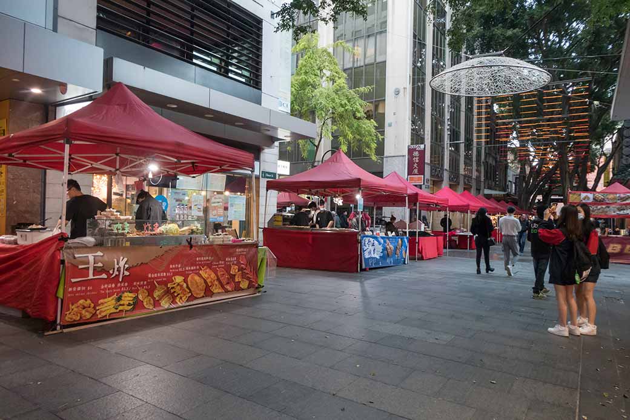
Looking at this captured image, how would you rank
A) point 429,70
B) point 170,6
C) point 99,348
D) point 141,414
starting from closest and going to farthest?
point 141,414, point 99,348, point 170,6, point 429,70

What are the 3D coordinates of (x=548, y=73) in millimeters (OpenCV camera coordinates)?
(4775, -2787, 8688)

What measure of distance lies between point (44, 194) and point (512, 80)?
34.6ft

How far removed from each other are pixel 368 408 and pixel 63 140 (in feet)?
16.7

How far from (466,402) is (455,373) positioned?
28.0 inches

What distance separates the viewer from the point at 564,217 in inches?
223

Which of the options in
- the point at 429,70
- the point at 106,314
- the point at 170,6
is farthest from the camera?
the point at 429,70

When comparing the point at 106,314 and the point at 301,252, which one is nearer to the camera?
the point at 106,314

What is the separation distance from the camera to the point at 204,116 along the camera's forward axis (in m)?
13.0

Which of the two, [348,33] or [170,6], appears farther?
[348,33]

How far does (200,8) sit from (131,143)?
8764 millimetres

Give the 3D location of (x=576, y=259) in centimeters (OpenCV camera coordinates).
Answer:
(339, 64, 551)

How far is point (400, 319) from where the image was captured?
6562 millimetres

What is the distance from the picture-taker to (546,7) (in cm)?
1872

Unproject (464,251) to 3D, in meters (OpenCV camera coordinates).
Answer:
(7.71, 2.16, 21.94)

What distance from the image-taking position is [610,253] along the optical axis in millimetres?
17688

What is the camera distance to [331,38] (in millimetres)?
33438

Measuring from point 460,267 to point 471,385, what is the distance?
10889 mm

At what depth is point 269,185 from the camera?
13.1 m

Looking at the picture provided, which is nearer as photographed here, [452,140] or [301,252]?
[301,252]

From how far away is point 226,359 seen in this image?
4535 mm

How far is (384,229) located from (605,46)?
12849 millimetres

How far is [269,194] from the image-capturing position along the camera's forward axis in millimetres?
17438
